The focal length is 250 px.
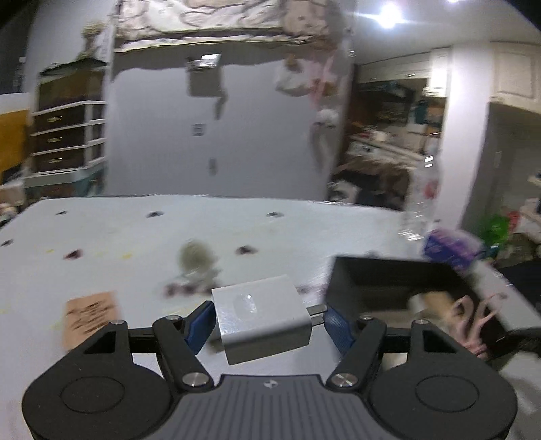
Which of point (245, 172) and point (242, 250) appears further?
point (245, 172)

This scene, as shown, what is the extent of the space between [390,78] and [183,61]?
2.401 m

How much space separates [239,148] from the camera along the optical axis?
1.096m

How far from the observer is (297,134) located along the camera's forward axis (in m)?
1.096

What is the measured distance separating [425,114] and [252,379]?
10.184 ft

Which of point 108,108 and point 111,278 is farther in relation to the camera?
point 108,108

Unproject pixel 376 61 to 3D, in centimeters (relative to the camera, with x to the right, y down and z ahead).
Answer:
(130.9, -227.9, 228.5)

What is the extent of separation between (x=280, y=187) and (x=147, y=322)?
105.6 cm

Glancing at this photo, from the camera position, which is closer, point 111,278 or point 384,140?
point 111,278

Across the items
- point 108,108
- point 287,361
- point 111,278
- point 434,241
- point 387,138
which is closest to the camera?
point 287,361

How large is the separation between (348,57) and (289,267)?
3.746ft

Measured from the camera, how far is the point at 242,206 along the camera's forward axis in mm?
565

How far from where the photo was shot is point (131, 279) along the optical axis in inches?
11.74

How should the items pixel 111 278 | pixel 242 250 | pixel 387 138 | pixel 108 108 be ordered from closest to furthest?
pixel 111 278, pixel 242 250, pixel 108 108, pixel 387 138

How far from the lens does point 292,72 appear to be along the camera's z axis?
0.936 m

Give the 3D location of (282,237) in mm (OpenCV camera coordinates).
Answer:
(24, -17, 457)

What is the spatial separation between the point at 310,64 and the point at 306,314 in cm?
118.0

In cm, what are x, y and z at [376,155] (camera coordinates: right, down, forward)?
(117.1, -101.1, 248.2)

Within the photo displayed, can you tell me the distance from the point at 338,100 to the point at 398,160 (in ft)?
4.696

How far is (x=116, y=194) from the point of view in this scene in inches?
42.39

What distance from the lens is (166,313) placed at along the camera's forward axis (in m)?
0.259

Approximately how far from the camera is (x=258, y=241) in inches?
17.14

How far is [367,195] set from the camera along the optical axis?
3.900 ft
